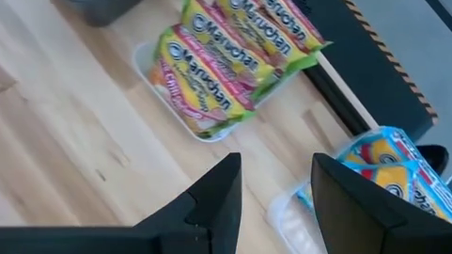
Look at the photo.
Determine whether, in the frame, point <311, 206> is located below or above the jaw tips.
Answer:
below
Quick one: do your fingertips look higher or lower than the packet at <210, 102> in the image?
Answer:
lower
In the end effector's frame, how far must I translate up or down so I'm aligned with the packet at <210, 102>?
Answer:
down 4.6cm
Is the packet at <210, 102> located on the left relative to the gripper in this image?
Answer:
yes
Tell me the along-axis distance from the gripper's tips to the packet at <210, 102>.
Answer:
21.6cm
